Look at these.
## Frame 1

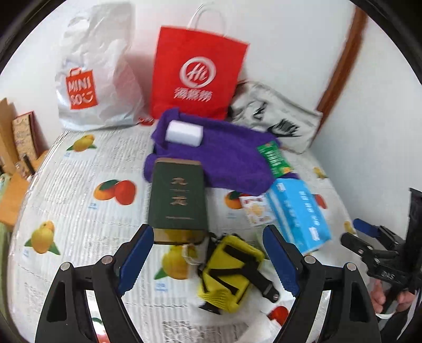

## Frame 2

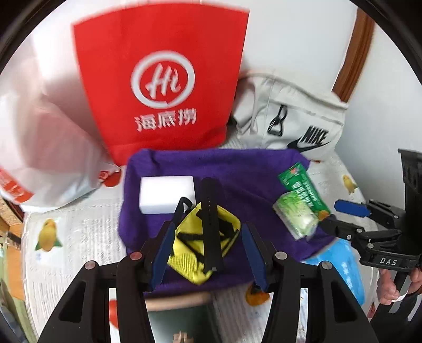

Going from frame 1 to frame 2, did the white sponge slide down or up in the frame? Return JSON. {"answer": "down"}
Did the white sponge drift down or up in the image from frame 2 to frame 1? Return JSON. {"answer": "up"}
